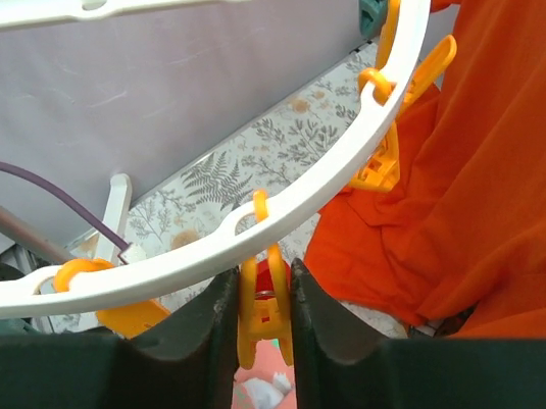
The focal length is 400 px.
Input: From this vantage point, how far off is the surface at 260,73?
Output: around 27.2 in
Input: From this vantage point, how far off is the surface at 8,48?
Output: around 18.3 in
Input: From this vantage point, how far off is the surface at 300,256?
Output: around 21.5 in
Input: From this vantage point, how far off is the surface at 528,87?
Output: around 10.4 in
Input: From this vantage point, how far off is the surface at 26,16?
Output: around 6.4 in
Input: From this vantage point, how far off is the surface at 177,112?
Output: around 25.5 in
